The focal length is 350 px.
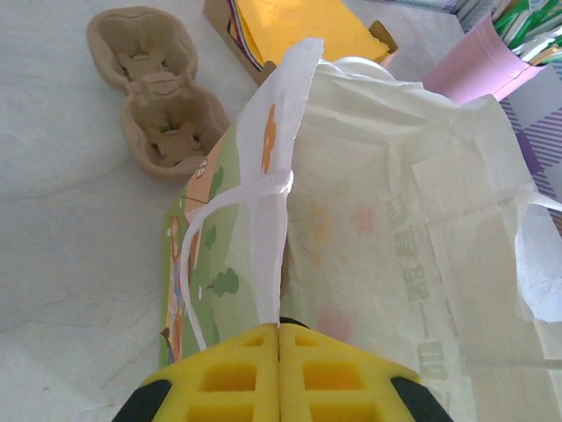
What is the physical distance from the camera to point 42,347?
0.970 feet

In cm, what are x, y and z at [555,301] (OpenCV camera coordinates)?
(41.6, 13.2, 50.8)

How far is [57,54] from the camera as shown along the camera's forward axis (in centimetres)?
39.7

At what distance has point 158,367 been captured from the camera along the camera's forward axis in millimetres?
318

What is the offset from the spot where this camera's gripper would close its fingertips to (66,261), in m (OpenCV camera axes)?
(-0.200, 0.012, 0.232)

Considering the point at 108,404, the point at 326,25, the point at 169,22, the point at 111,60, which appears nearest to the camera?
the point at 108,404

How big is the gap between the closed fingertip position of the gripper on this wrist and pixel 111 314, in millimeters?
282

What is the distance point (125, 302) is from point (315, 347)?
30.1 centimetres

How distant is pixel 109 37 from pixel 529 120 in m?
0.72

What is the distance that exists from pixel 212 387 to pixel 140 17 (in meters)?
0.43

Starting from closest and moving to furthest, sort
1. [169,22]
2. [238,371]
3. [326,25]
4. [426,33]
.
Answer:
1. [238,371]
2. [169,22]
3. [326,25]
4. [426,33]

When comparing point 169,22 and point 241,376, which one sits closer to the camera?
point 241,376

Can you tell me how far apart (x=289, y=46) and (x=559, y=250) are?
1.749 feet

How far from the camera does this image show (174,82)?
0.37 metres

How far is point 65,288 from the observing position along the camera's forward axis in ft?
1.04

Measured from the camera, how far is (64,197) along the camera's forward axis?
0.34 metres

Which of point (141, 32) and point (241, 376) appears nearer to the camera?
point (241, 376)

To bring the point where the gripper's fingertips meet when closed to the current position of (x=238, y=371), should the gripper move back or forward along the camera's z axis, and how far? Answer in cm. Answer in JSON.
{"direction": "back", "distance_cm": 2.2}

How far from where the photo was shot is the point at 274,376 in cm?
6.4

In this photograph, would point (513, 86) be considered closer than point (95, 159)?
No

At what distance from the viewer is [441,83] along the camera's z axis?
19.85 inches

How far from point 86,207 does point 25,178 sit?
6.4cm

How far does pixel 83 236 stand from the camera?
1.106 feet

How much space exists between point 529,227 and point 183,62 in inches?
22.47

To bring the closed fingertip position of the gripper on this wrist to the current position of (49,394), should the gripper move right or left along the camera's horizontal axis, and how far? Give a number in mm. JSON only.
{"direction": "left", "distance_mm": 191}

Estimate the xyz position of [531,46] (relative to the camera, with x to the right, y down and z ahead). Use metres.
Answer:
(0.300, -0.195, 0.401)

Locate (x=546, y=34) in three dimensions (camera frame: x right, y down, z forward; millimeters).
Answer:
(306, -200, 387)
